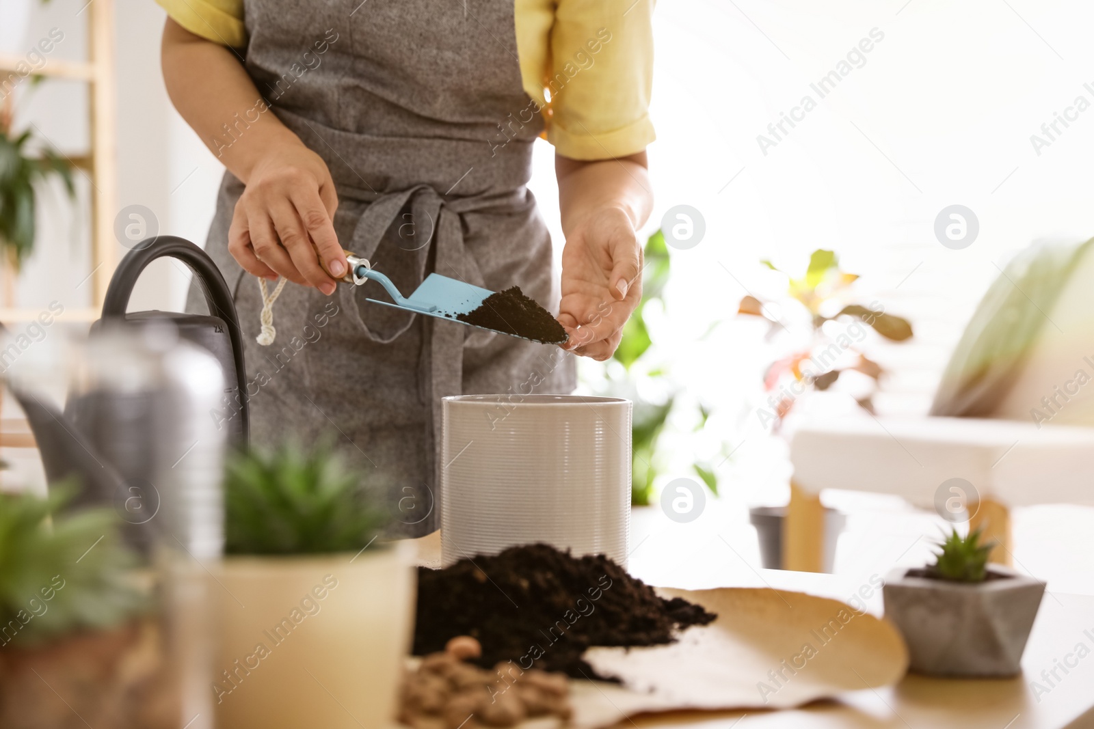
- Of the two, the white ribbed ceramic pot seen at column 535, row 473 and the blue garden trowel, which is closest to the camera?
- The white ribbed ceramic pot
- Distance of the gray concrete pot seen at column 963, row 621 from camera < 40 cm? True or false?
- False
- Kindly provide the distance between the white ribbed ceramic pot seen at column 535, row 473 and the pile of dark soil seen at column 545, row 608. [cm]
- 13.6 cm
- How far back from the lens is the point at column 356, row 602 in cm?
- 73.7 cm
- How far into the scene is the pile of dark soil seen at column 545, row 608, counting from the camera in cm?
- 91.2 cm
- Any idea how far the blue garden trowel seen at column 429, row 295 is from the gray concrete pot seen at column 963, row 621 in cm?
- 56.4 cm
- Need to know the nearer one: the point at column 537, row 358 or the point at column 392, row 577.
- The point at column 392, row 577
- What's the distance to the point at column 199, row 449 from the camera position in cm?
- 70.2 cm
